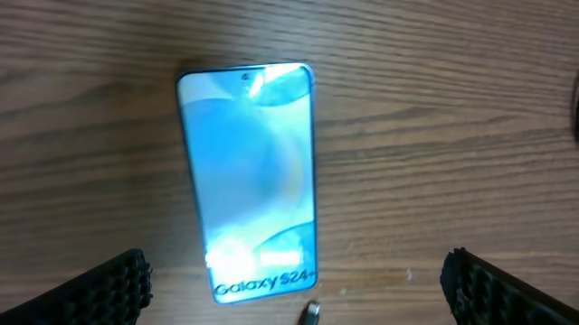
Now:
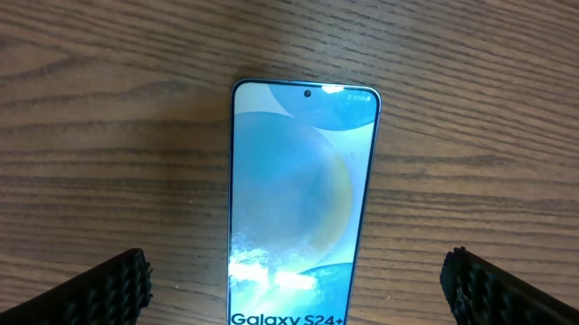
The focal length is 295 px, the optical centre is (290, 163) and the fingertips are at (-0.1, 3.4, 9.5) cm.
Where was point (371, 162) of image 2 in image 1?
[314, 130]
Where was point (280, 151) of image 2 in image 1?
[231, 132]
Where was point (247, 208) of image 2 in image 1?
[212, 192]
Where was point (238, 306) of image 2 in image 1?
[219, 278]
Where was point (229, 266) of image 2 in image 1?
[204, 245]
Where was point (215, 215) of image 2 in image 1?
[182, 201]
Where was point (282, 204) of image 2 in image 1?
[243, 180]
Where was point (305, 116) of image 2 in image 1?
[246, 97]
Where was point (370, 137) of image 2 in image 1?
[309, 108]
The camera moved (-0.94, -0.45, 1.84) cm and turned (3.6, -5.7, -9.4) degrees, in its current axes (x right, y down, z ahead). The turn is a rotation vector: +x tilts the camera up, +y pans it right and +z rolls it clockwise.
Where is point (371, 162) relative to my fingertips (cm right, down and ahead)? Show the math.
Match in image 1: (314, 130)
Lens distortion: small
Without the rotation = (314, 130) rotated by (-3.6, 5.7, 9.4) degrees = (347, 155)
Parallax in x = 347 - 371 = -24 px
Pixels from centre = 347 - 290 = 57 px
Depth = (focal length · move right - pixels from centre · move ahead) / parallax = (295 · (-0.94) - 57 · 1.84) / (-24) = (-277.3 - 104.88) / (-24) = -382.18 / (-24) = 15.9 cm
Right of the camera = (x - centre x) · depth / focal length = (371 - 290) · 15.9 / 295 = 4.4 cm
Down from the camera = (y - centre y) · depth / focal length = (162 - 163) · 15.9 / 295 = -0.1 cm
From the fingertips = (right, down, depth) - fingertips = (4.4, -0.1, 15.9) - (-0.1, 3.4, 9.5) = (4.5, -3.5, 6.4) cm
Between the fingers? no
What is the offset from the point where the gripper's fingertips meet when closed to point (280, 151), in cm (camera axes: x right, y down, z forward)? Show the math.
Match in image 1: (231, 132)
Lens distortion: small
Without the rotation = (231, 132) rotated by (-3.6, 5.7, 9.4) degrees = (265, 144)
Parallax in x = 265 - 280 = -15 px
Pixels from centre = 265 - 290 = -25 px
Depth = (focal length · move right - pixels from centre · move ahead) / parallax = (295 · (-0.94) - (-25) · 1.84) / (-15) = (-277.3 - (-46)) / (-15) = -231.3 / (-15) = 15.4 cm
Right of the camera = (x - centre x) · depth / focal length = (280 - 290) · 15.4 / 295 = -0.5 cm
Down from the camera = (y - centre y) · depth / focal length = (151 - 163) · 15.4 / 295 = -0.6 cm
From the fingertips = (right, down, depth) - fingertips = (-0.5, -0.6, 15.4) - (-0.1, 3.4, 9.5) = (-0.4, -4.0, 5.9) cm
Between the fingers? no
